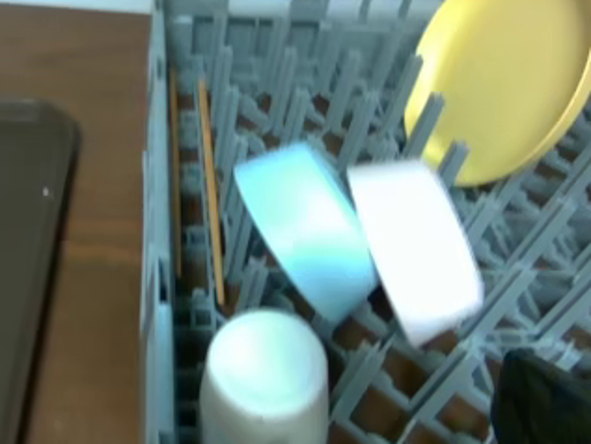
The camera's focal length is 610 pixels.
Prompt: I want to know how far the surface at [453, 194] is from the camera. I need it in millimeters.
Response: 518 millimeters.

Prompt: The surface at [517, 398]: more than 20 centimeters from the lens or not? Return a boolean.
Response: False

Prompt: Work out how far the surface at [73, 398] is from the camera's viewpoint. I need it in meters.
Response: 0.360 meters.

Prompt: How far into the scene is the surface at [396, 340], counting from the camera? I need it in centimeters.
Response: 43.0 centimeters.

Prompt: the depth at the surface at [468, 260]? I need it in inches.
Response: 14.0 inches.

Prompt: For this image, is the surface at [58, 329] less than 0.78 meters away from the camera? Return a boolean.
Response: True

